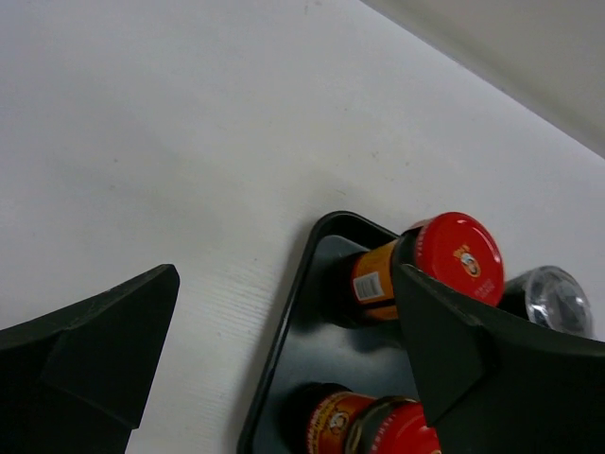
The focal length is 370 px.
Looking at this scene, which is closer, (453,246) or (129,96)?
(453,246)

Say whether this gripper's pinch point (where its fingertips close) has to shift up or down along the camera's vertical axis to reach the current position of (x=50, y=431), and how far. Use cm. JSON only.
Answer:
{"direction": "down", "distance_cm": 2.5}

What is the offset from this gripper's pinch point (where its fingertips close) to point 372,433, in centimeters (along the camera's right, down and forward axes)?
(4.5, 8.7, 3.9)

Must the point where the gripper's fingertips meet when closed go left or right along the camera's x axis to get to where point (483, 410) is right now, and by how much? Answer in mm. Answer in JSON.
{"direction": "right", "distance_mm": 45}

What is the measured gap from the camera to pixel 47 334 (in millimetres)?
79

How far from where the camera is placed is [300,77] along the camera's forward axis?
39.3 centimetres

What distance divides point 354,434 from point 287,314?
0.360 ft

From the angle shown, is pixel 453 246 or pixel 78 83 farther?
pixel 78 83

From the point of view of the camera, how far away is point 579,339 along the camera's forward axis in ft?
0.246

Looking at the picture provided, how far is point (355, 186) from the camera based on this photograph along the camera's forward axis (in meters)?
0.379

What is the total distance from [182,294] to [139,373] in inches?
6.96

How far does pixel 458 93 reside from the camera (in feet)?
1.586

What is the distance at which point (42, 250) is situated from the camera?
26.2 centimetres

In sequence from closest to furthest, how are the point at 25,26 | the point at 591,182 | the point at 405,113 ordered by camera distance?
the point at 25,26, the point at 405,113, the point at 591,182

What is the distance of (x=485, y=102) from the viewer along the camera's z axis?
0.500m

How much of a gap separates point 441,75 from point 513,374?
19.66 inches

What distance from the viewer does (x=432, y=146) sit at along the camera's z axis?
1.436 feet

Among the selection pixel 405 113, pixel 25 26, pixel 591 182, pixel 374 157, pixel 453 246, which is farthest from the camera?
pixel 591 182

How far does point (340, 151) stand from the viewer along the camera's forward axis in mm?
384

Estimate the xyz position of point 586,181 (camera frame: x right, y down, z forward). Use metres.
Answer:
(0.430, -0.075, 0.538)

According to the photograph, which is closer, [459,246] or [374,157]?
[459,246]

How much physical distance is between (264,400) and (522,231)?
0.375m

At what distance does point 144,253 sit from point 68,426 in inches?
8.59

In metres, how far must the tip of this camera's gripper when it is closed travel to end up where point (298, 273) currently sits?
0.158

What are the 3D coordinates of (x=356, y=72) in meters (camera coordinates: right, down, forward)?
(0.071, -0.185, 0.426)

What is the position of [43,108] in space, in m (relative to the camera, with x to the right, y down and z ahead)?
(-0.200, -0.098, 0.289)

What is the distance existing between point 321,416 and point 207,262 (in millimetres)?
145
